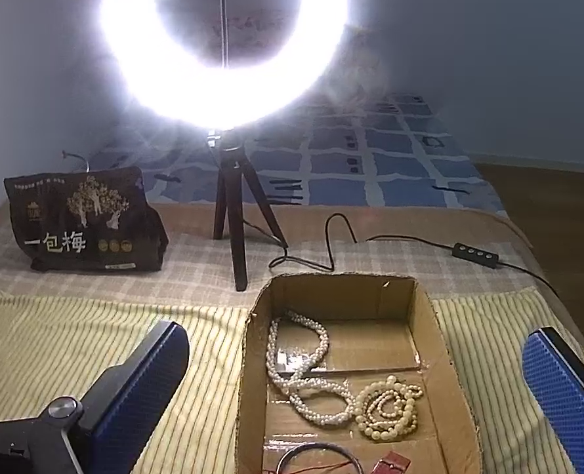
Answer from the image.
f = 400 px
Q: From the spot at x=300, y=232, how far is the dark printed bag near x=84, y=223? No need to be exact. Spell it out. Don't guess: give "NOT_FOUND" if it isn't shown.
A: thirty-three centimetres
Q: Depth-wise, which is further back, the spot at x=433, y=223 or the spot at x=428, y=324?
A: the spot at x=433, y=223
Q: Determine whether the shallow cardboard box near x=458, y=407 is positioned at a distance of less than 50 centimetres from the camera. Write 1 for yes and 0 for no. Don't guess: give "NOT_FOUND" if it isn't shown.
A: 1
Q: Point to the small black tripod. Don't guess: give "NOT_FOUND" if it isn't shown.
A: x=238, y=210
